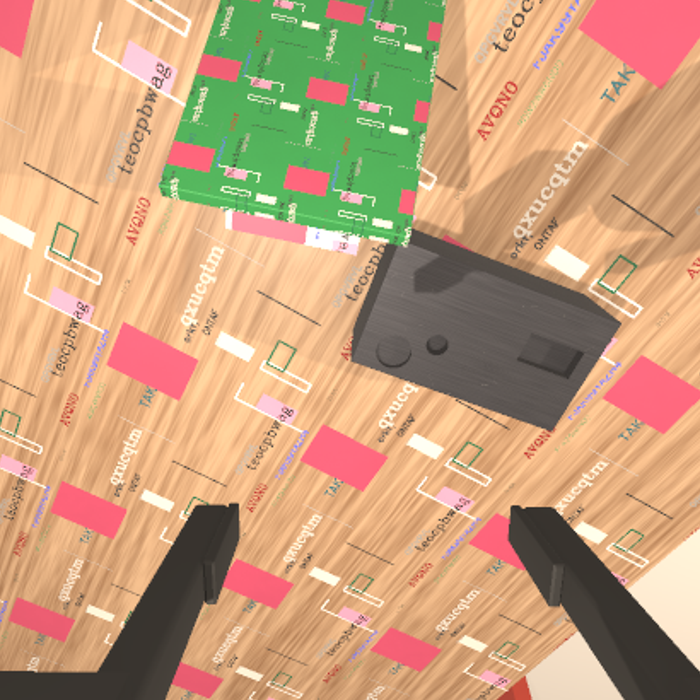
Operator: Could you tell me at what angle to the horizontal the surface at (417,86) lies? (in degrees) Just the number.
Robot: 45
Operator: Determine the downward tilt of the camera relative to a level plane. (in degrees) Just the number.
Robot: 68
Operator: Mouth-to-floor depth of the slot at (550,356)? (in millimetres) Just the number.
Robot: 10
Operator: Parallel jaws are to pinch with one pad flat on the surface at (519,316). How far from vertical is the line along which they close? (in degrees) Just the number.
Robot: 0
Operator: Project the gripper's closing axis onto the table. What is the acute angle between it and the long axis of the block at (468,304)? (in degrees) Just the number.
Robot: 19
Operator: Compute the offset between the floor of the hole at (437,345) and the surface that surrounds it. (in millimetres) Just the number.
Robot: 11
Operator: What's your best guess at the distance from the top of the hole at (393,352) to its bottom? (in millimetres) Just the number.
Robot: 6
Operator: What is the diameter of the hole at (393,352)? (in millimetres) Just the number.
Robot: 26
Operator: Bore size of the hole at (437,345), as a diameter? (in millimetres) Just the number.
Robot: 16
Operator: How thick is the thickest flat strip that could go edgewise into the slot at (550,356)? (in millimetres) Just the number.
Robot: 22
